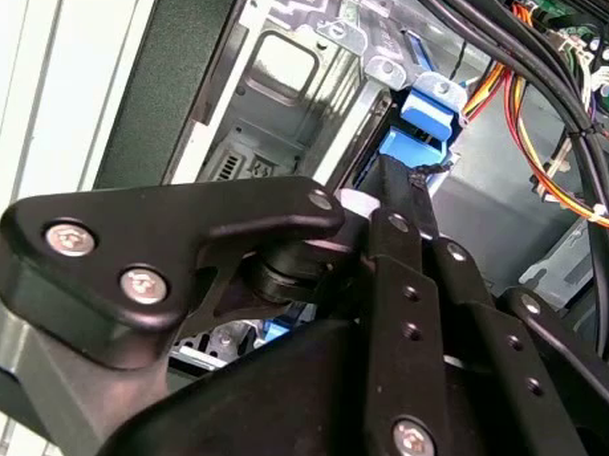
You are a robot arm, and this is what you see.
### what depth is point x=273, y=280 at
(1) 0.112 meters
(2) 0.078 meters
1

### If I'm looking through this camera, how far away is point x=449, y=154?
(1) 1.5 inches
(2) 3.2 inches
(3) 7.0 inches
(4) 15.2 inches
3

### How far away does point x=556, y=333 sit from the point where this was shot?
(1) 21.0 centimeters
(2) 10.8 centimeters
2

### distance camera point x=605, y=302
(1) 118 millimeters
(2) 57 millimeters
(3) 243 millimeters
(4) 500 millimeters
3

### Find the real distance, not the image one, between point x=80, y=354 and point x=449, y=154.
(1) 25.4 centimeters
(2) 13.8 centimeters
2

